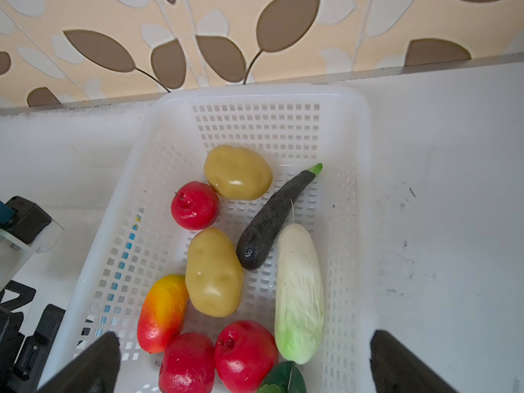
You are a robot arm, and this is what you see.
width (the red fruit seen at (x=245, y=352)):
5.4 cm
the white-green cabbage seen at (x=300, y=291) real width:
4.5 cm
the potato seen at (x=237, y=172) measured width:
9.1 cm
